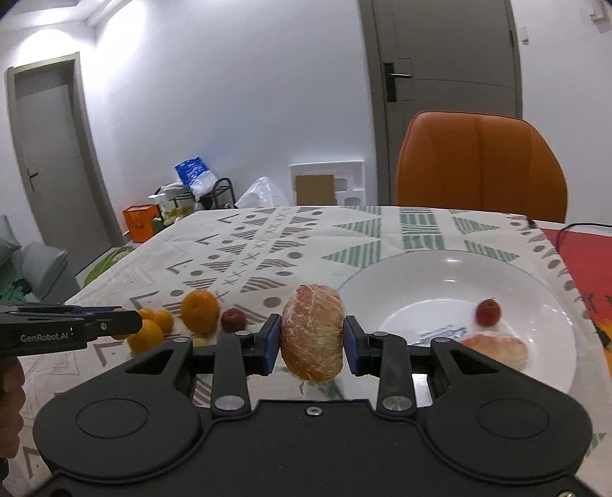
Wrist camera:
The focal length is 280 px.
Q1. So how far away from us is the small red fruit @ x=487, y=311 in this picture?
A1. I'd estimate 210 millimeters.

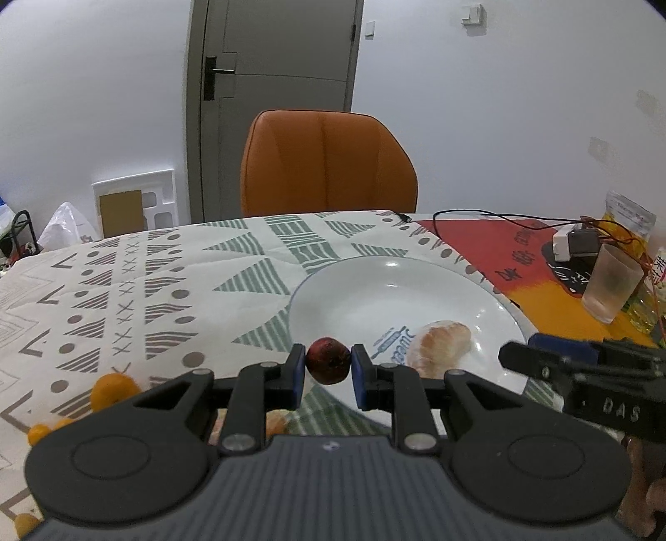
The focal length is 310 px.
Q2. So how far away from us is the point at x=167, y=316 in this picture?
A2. I'd estimate 258 millimeters.

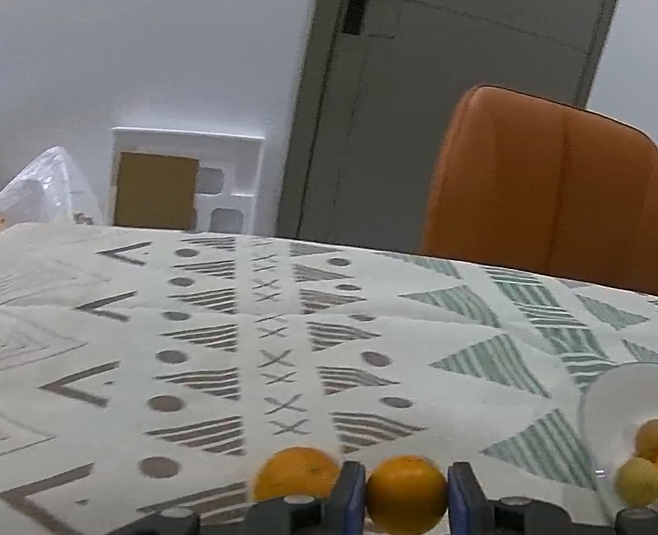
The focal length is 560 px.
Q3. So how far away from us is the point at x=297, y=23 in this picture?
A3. I'd estimate 1500 millimeters.

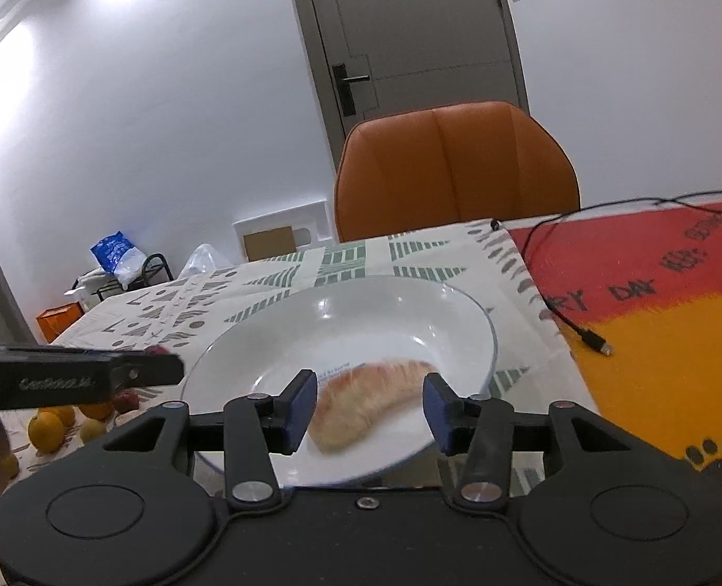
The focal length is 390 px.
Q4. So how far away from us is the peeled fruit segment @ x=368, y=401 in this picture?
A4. I'd estimate 225 millimeters.

